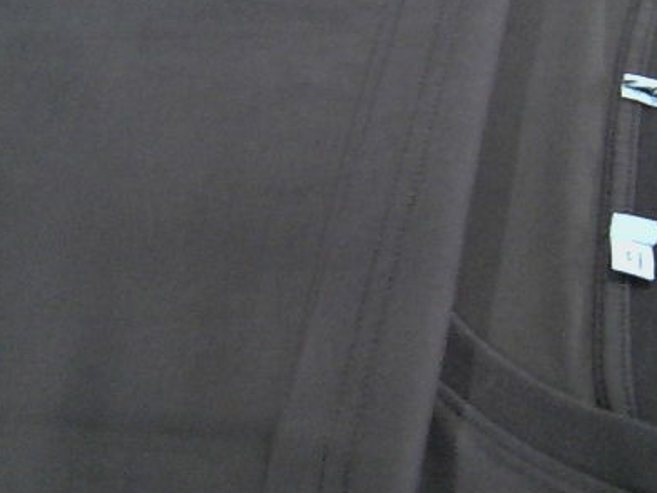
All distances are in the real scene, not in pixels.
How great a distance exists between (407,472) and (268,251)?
0.07 metres

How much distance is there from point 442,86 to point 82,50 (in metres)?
0.12

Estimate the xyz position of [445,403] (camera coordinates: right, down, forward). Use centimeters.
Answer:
(3.1, 4.2, 20.5)

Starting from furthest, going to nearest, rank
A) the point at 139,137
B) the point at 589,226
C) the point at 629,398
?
the point at 139,137 > the point at 589,226 > the point at 629,398

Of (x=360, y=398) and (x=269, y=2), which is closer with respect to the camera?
(x=360, y=398)

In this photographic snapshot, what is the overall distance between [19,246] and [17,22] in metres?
0.09

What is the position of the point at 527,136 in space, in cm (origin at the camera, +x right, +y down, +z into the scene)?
(6.1, -3.4, 23.7)

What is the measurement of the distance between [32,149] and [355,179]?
0.338 ft

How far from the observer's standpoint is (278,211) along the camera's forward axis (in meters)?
0.23

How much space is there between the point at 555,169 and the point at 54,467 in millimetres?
165

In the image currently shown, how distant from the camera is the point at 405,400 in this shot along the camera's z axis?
0.20 meters

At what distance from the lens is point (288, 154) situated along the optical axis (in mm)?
240

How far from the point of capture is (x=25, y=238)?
0.23 meters

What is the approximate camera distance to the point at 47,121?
9.93 inches

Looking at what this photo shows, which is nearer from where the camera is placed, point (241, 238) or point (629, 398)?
point (629, 398)

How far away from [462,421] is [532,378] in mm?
22

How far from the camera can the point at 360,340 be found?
213mm

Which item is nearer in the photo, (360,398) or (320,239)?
(360,398)

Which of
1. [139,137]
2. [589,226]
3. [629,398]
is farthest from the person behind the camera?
[139,137]

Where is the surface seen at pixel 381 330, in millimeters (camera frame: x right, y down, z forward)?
(15, 23, 214)

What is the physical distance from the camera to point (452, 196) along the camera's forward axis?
0.754 ft

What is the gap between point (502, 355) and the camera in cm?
20.9

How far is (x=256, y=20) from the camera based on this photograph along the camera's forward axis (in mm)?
263
